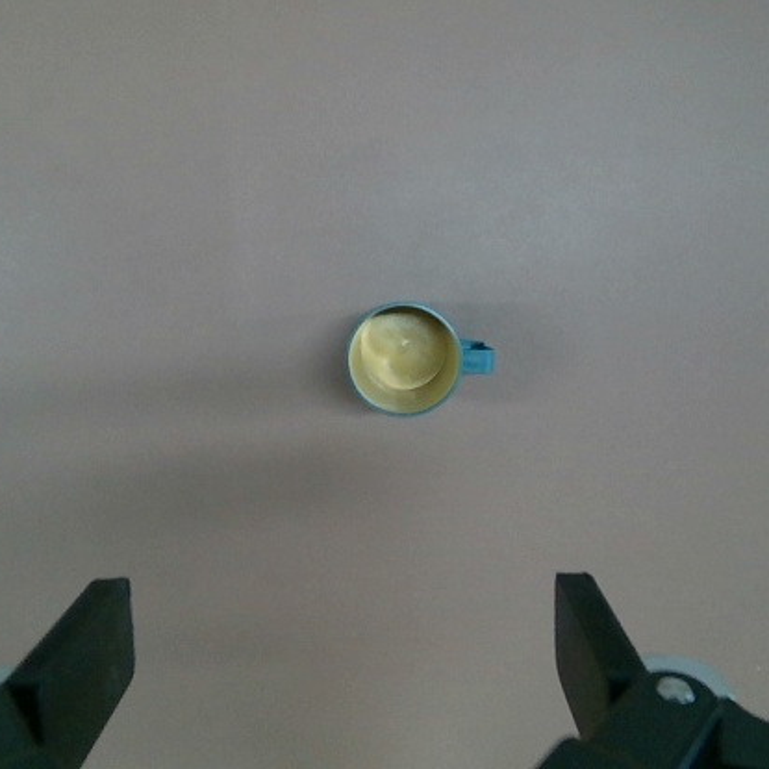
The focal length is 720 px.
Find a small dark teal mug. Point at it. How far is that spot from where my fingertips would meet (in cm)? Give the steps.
Where the fingertips would meet: pixel (344, 588), depth ≈ 16.4 cm
Small dark teal mug: pixel (404, 360), depth ≈ 59.9 cm
Ahead = object depth - fingertip depth = 59.9 - 16.4 = 43.5 cm
Right of the fingertips ≈ 2.2 cm
Down from the fingertips ≈ -3.2 cm
Straight-line distance = sqrt(ahead^2 + right^2 + down^2) = sqrt(43.5^2 + 2.2^2 + (-3.2)^2) = 43.7 cm
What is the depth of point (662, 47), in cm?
58.2
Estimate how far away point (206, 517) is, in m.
0.614
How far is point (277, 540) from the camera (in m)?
0.615
